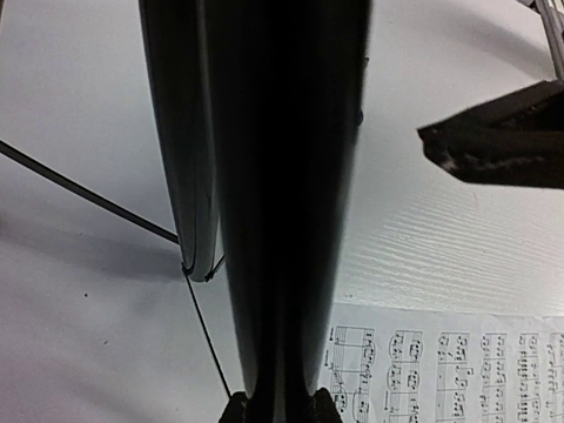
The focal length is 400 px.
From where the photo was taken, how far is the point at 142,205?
27.6 centimetres

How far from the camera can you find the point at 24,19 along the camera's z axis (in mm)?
314

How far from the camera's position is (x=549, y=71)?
43.4 cm

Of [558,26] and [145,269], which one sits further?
[558,26]

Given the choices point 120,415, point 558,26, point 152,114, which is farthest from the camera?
point 558,26

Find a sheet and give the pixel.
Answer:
(467, 397)

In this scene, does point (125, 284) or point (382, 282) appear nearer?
point (125, 284)

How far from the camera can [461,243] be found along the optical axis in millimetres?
313

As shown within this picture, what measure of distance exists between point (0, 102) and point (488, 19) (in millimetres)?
569

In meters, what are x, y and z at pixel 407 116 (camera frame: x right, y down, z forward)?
(0.115, -0.086, 0.348)

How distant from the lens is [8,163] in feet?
0.870

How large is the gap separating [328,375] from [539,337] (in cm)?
20.3

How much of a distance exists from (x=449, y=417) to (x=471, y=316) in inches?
3.28

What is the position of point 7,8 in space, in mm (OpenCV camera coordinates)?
(-291, -213, 316)

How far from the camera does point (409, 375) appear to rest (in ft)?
0.876

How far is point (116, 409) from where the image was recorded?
0.225 m

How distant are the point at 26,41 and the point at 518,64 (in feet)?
1.831

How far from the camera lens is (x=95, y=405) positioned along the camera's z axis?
22.3 cm
